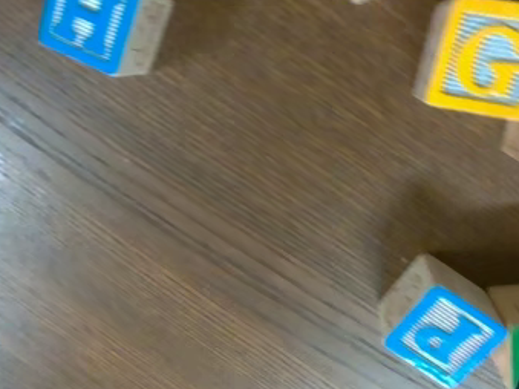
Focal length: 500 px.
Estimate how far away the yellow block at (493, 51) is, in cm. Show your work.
Real size ≈ 3.0 cm
Edges: (483, 113), (502, 0)
Size in the image = √((502 - 483)² + (113 - 0)²) = 115 px
Distance from the camera = focal length × real size / size in the image = 500 × 3.0 / 115 = 13.0 cm
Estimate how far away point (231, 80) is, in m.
0.19
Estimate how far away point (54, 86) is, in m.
0.21
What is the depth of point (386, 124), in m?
0.18
